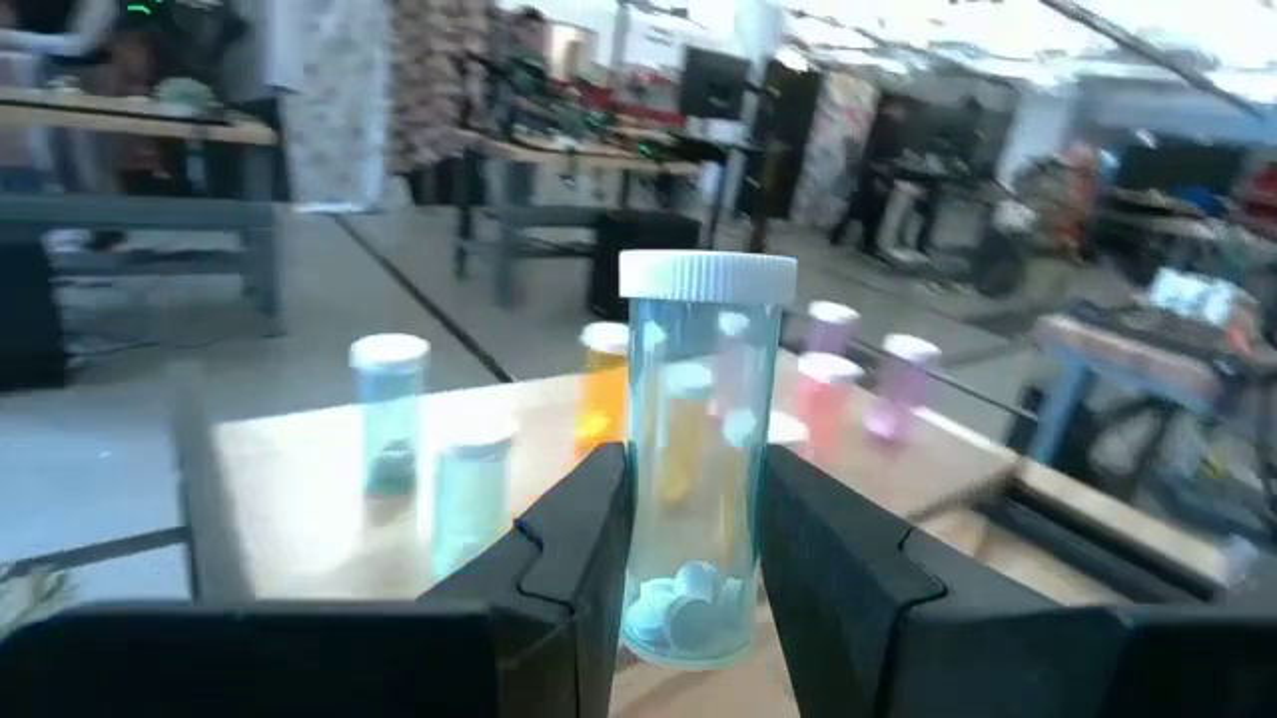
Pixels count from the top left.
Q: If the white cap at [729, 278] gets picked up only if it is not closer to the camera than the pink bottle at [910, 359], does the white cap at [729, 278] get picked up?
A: no
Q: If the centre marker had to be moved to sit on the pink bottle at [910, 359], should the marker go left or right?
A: right
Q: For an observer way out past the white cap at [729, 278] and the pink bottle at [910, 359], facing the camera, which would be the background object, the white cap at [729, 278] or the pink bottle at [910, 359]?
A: the white cap
